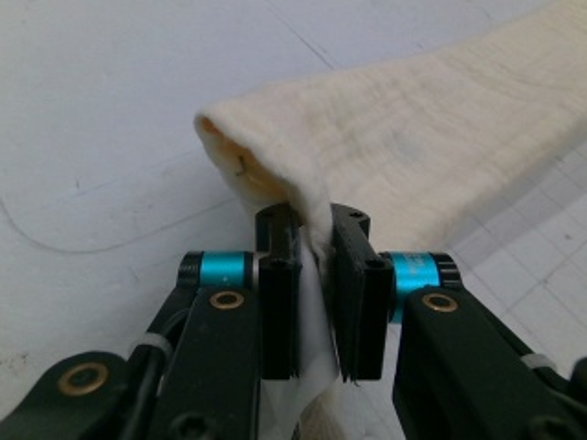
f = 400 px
- distance from camera to pixel (x=8, y=127)? No need to be exact. Don't use digits.
- thirteen centimetres
- Give me the depth of pixel (x=116, y=235). No need to be exact. Don't use digits.
- twelve centimetres
- Camera-to-pixel (x=351, y=176) range? No need to be exact. Don't use digits.
- thirteen centimetres
- how far apart pixel (x=116, y=235) and pixel (x=406, y=90)
No need to be exact. Don't use digits.
- thirteen centimetres
- Which one is more in the foreground, pixel (x=98, y=314) or pixel (x=406, y=90)?
- pixel (x=98, y=314)
- Okay, pixel (x=547, y=156) versus pixel (x=347, y=275): which one's closer to the camera?
- pixel (x=347, y=275)
- distance from pixel (x=98, y=314) to pixel (x=8, y=127)? No need to be exact. Don't use digits.
- eight centimetres
